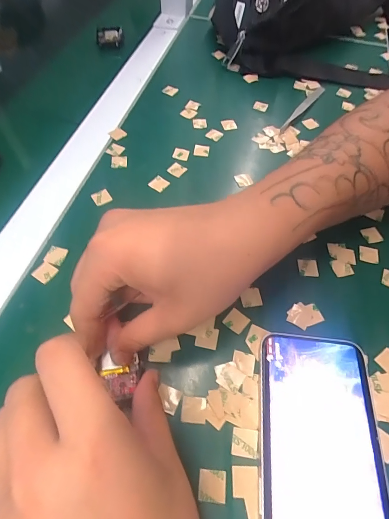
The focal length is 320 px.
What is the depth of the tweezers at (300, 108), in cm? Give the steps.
Edges: (322, 87), (279, 131)
Physical size parallel to the image plane ≈ 7.2 cm
Apparent size = sqrt((322 - 279)^2 + (131 - 87)^2) = 62 px
Depth = focal length * physical size / apparent size = 320 * 7.2 / 62 = 37.2 cm
